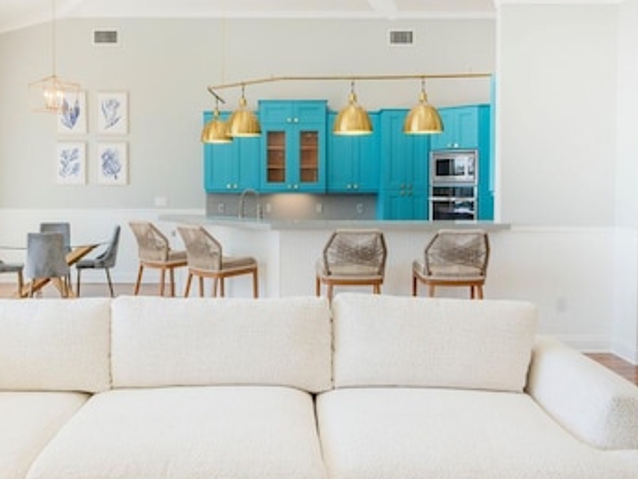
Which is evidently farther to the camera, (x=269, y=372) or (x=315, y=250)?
(x=315, y=250)

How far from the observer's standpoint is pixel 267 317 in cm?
254

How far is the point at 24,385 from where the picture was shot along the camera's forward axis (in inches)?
94.7

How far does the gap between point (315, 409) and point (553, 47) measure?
3.59 m

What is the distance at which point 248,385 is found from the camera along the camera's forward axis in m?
2.49

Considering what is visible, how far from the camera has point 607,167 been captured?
478 centimetres

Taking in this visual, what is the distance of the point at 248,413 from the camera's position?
2.16 meters

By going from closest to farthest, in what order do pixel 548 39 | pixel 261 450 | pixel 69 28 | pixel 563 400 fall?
pixel 261 450
pixel 563 400
pixel 548 39
pixel 69 28

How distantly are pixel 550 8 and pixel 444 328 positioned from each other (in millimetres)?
3216

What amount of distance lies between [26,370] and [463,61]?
22.1 feet

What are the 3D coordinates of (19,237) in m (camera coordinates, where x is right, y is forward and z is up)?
(-3.88, 7.57, 0.03)

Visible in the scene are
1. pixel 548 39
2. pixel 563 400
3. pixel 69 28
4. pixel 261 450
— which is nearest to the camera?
pixel 261 450

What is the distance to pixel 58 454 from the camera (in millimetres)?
1853

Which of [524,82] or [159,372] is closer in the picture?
[159,372]

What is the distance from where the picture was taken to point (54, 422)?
213cm

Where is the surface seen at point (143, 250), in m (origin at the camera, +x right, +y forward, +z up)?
(-1.68, 5.65, -0.10)

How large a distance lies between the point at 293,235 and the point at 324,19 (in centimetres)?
400

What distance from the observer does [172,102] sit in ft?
24.8

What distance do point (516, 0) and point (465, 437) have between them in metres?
3.72

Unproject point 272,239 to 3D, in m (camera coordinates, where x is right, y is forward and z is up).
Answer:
(-0.38, 4.86, 0.01)

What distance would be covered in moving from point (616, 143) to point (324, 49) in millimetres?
4052

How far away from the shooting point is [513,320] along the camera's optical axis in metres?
2.58

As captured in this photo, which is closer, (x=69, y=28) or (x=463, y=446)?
(x=463, y=446)
